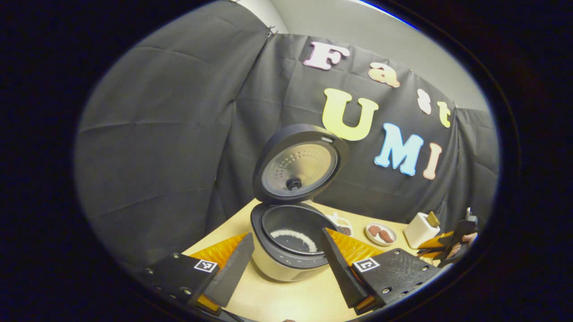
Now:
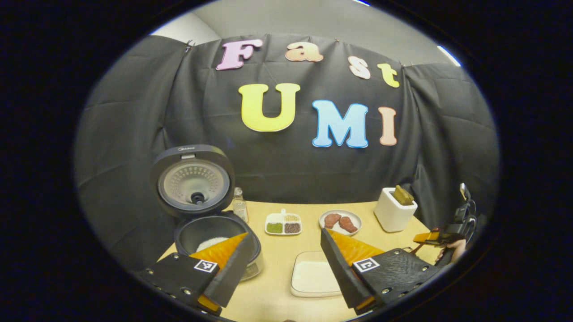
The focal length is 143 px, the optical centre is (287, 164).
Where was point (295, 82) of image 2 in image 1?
[374, 100]
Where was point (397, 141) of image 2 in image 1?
[435, 176]
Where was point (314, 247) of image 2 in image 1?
hidden
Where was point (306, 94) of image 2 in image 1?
[380, 114]
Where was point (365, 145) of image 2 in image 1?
[412, 173]
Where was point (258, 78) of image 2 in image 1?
[342, 86]
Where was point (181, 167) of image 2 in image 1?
[308, 147]
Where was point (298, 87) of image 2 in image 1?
[377, 107]
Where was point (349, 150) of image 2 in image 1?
[400, 174]
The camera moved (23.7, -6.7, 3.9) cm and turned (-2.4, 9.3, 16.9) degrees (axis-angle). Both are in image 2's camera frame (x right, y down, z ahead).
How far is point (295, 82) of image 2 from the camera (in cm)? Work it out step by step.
Match in image 1: (374, 100)
Lens distortion: too large to triangulate
Depth: about 72.4 cm
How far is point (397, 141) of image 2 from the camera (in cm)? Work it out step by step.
Match in image 1: (435, 176)
Lens distortion: too large to triangulate
Depth: about 87.1 cm
